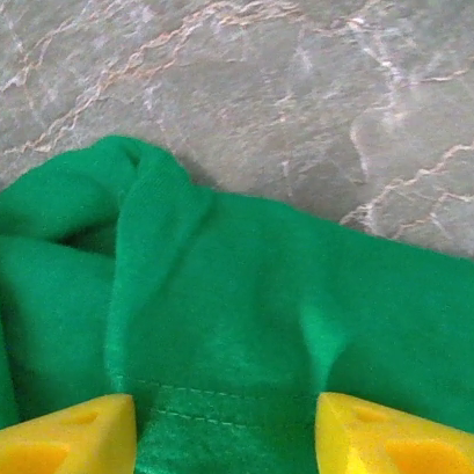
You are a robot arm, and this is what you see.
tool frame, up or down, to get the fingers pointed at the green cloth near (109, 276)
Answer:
Up
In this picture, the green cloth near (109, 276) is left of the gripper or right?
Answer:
Left
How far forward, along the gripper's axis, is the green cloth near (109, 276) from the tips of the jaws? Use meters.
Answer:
0.019 m
